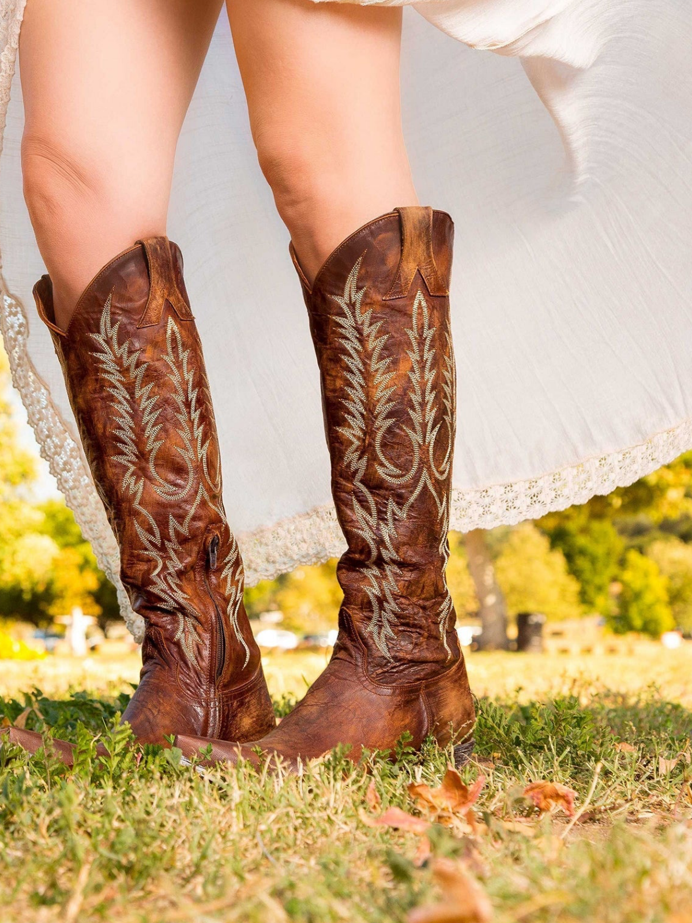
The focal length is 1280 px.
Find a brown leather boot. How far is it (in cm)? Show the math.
Pixel: (384, 498)
Endpoints: (375, 747), (398, 212)
Apparent size = sqrt((398 - 375)**2 + (747 - 212)**2) = 535 px
Physical size ~ 41.8 cm
Distance = focal length * physical size / apparent size = 1280 * 41.8 / 535 = 100.0 cm
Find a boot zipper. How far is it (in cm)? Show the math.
Pixel: (217, 613)
Endpoints: (211, 539), (217, 681)
Apparent size = sqrt((217 - 211)**2 + (681 - 539)**2) = 142 px
Physical size ~ 11.6 cm
Distance = focal length * physical size / apparent size = 1280 * 11.6 / 142 = 104.6 cm
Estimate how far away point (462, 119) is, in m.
1.347
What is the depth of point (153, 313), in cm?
102.1
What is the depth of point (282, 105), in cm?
97.5
